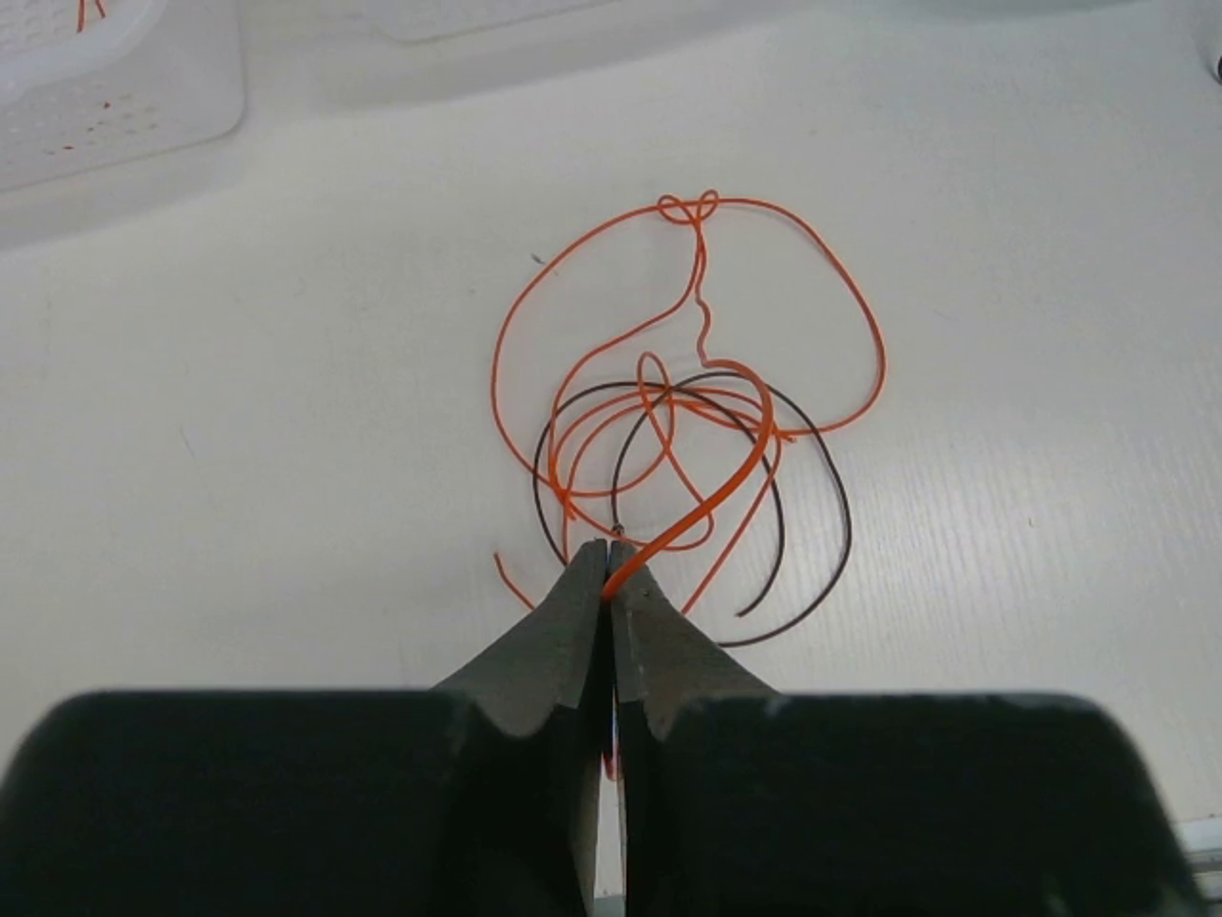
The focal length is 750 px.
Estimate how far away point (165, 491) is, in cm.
34.8
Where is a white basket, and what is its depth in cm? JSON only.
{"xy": [146, 81], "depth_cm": 28.6}
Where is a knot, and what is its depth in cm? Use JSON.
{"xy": [676, 211], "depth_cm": 33.3}
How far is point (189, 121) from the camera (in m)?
0.336
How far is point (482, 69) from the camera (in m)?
0.353
